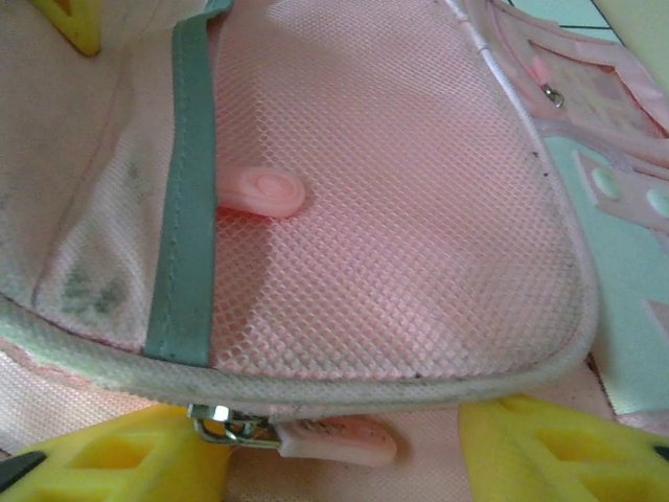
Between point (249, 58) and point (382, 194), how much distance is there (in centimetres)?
5.6

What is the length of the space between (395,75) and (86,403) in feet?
0.405

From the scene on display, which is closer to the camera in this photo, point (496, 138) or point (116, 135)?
point (116, 135)

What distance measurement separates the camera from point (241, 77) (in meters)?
0.108

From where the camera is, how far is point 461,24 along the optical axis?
155mm

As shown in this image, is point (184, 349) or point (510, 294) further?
point (510, 294)

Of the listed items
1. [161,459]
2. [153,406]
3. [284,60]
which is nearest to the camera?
[161,459]

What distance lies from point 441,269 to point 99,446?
7.2 centimetres

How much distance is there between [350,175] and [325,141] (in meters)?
0.012

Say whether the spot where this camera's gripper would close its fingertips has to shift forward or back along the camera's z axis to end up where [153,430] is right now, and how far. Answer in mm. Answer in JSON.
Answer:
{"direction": "back", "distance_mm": 22}

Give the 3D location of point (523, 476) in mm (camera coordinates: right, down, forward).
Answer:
(28, 33, 61)

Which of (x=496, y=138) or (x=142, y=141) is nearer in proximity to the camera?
(x=142, y=141)

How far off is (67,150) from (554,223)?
0.381 feet

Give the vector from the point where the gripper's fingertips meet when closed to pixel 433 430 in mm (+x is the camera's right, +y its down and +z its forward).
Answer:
(21, 7, 4)

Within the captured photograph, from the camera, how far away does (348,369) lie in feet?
0.230

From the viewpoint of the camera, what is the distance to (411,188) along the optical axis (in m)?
0.103

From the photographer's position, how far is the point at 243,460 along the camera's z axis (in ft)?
0.291

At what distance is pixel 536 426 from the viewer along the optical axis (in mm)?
70

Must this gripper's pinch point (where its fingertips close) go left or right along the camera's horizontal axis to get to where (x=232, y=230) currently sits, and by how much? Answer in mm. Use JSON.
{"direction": "left", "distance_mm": 22}

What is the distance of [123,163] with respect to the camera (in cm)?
8.6

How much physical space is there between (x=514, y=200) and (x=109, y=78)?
0.356 feet

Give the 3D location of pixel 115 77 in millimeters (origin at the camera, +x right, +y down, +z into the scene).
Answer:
(-55, -45, 103)

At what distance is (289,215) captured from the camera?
8.8 centimetres

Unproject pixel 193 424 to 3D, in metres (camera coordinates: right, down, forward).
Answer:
(-0.025, 0.030, 0.073)

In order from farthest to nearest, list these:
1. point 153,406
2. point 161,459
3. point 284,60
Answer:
point 284,60, point 153,406, point 161,459

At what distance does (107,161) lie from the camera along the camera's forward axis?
0.285 feet

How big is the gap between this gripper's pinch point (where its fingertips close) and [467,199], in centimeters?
6.0
